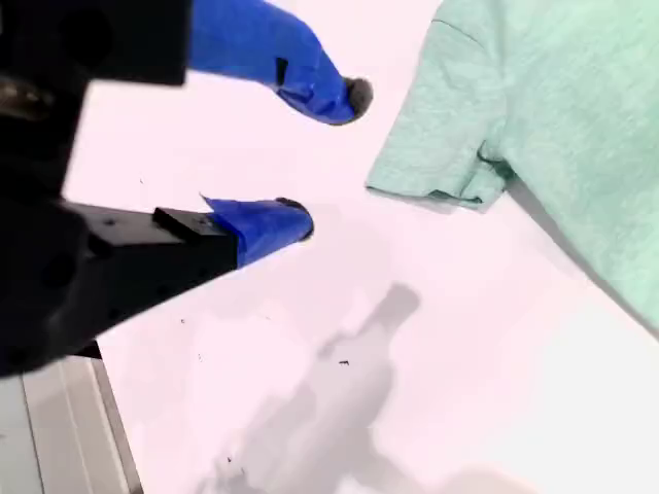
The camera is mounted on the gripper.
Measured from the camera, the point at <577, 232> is 154 mm away.
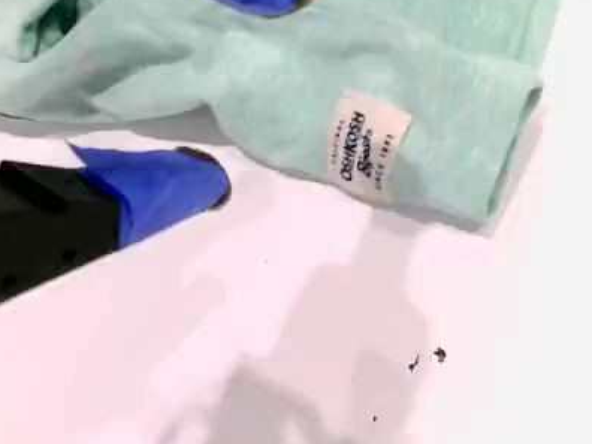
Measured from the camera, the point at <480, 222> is 147 mm away.
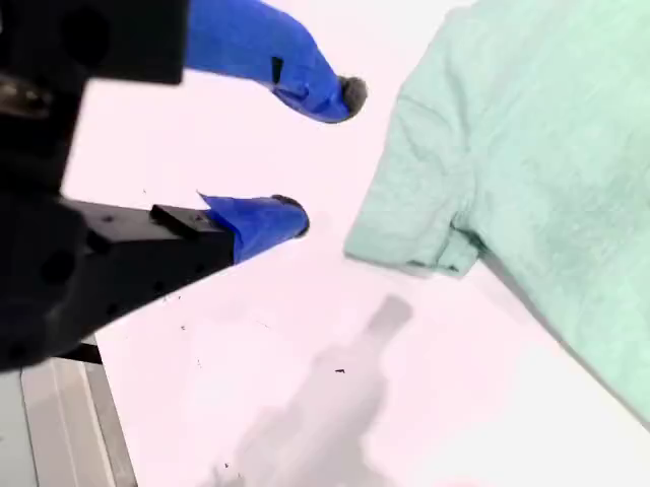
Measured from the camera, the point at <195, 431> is 244 mm away.
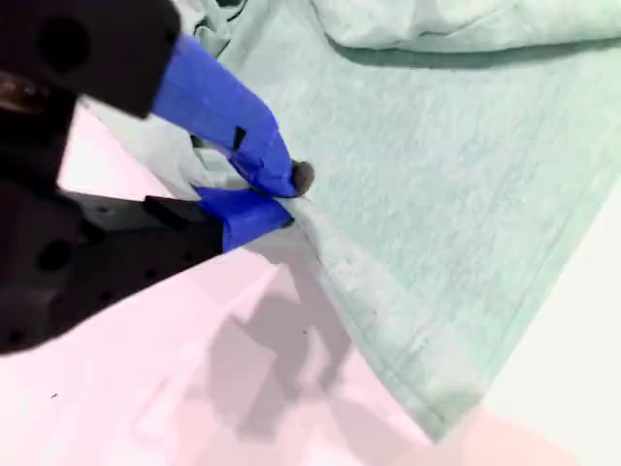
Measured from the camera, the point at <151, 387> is 175 mm away.
